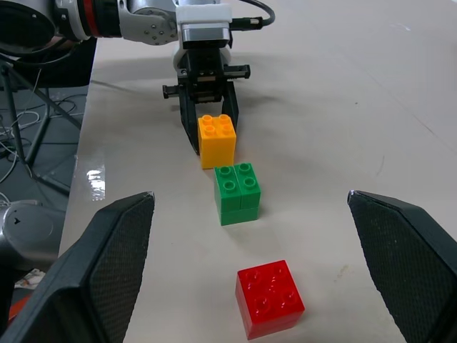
gripper opening for the green cube at (x=250, y=187)	0.014 m
max dimension of the green cube at (x=250, y=187)	0.037 m
viewer distance to the green cube at (x=250, y=187)	0.213 m
nearest pick (the red cube at (x=272, y=307), the orange-yellow cube at (x=216, y=131))	the red cube
